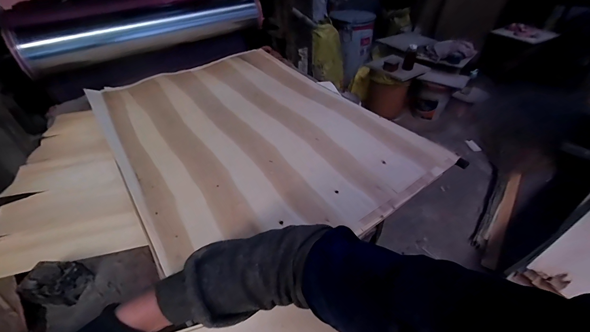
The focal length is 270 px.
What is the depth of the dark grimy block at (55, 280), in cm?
61.9
